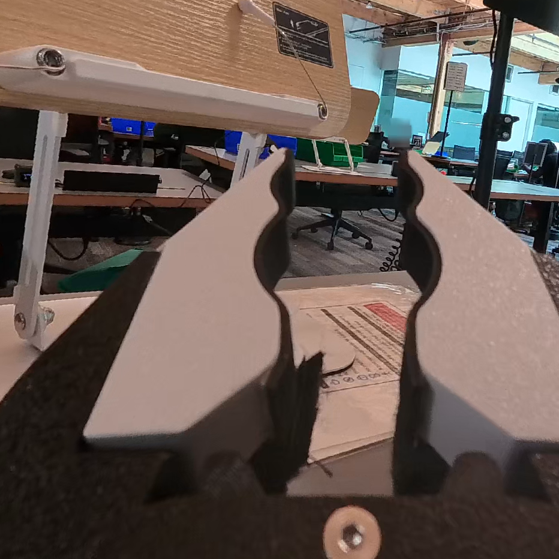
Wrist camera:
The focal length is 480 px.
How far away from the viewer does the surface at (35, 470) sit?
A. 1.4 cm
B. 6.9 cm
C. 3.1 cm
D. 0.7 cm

B. 6.9 cm

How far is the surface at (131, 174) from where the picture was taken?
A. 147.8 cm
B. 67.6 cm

A. 147.8 cm

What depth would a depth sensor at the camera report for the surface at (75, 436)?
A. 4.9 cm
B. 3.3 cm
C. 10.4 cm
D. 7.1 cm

D. 7.1 cm

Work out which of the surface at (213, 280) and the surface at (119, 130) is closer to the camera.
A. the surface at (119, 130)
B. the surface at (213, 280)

B. the surface at (213, 280)

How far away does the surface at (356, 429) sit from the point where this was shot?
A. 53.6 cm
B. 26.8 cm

B. 26.8 cm

